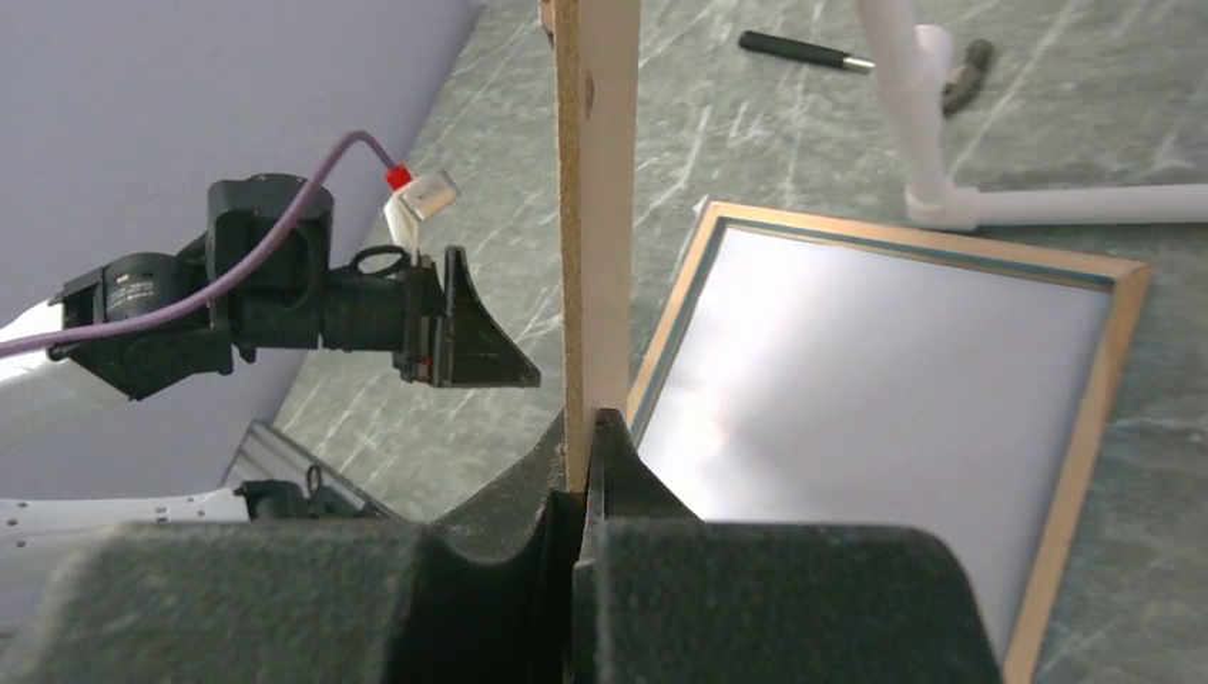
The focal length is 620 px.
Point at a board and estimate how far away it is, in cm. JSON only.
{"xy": [878, 376], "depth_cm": 48.4}
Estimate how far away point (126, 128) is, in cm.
66.5
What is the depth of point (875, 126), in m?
0.56
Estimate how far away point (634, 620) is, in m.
0.03
